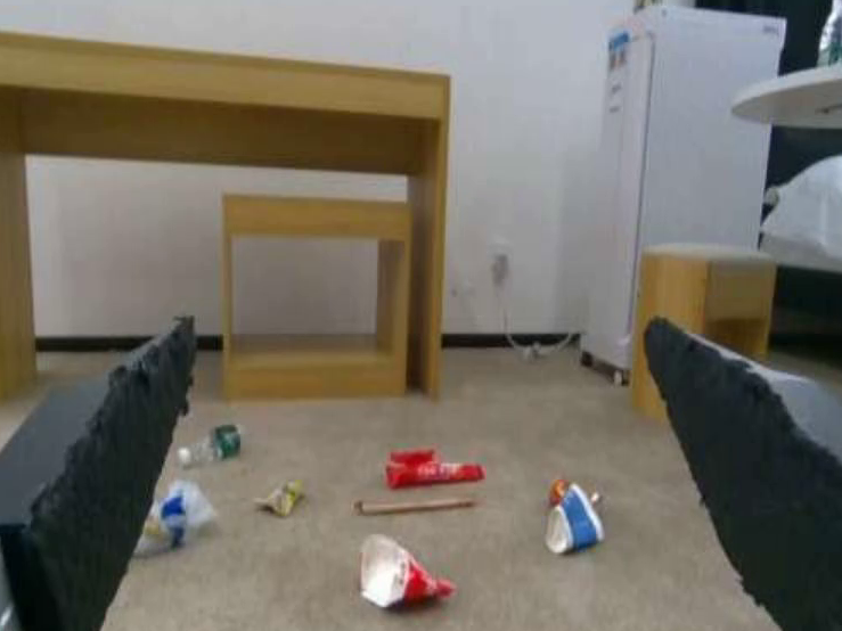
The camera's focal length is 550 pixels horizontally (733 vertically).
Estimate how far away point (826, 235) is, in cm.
240.5
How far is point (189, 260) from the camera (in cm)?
221.6
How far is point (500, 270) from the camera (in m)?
2.52
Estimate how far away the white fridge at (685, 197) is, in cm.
202.9
